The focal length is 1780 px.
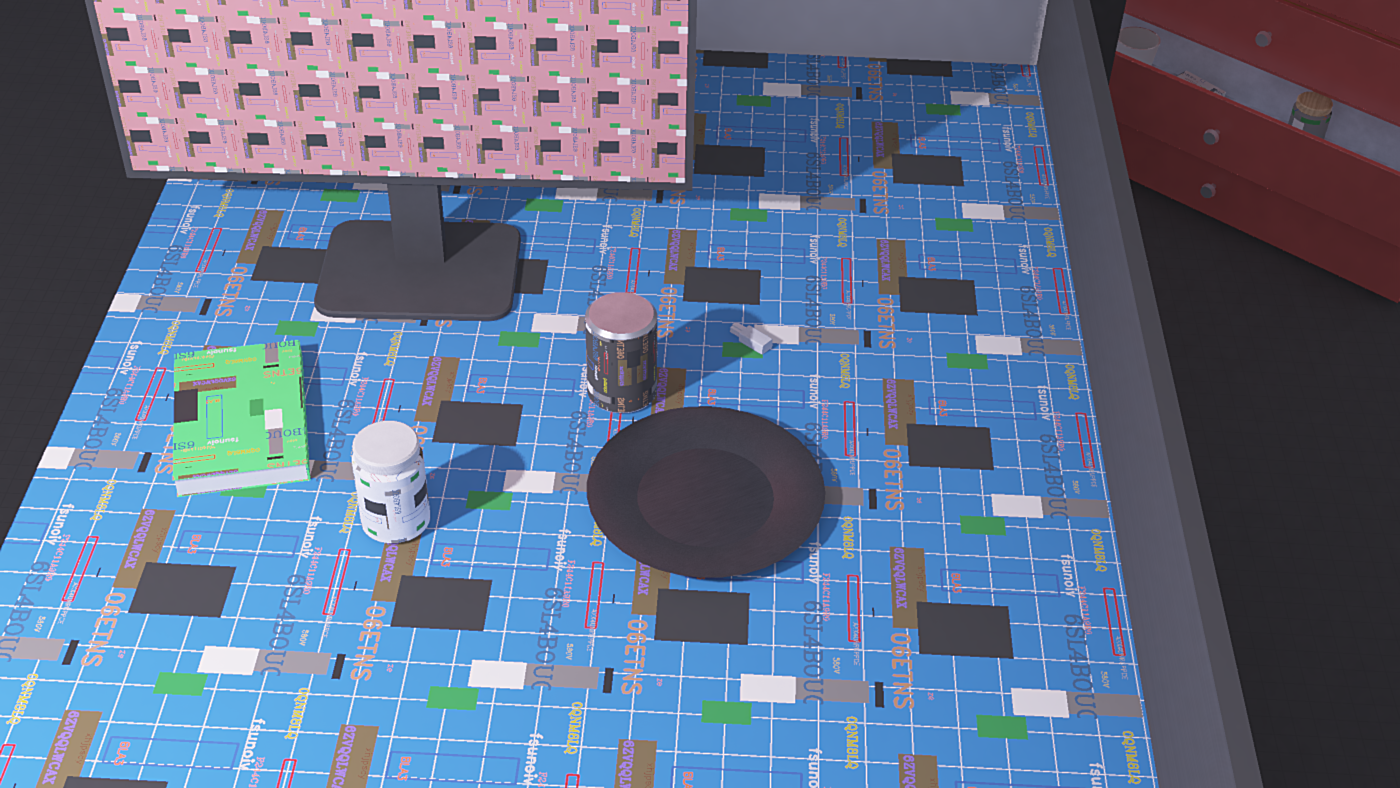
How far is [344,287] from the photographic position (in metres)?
1.994

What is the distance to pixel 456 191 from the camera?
84.54 inches

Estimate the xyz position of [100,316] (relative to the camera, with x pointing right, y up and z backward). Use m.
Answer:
(-1.045, 0.135, -3.108)

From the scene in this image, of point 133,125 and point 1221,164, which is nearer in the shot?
point 133,125

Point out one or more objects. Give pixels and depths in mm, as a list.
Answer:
- book (239, 418): 1815 mm
- plate (705, 491): 1782 mm

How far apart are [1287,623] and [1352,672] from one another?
0.116 meters

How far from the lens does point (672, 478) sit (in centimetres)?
179.5

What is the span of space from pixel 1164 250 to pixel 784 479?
1.751 m

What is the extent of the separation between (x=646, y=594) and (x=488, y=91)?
561mm

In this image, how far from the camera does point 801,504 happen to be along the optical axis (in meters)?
1.761

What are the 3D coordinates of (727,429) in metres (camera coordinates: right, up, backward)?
(0.028, -0.037, -1.838)

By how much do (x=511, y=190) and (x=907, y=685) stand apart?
0.849m

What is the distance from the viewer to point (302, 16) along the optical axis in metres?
1.802

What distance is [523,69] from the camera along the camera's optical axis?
1843 millimetres

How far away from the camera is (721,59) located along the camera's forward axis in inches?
93.59

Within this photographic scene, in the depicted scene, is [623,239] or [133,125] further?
[623,239]

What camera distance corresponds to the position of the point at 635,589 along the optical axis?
5.547 ft

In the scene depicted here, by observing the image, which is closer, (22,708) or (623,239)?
(22,708)
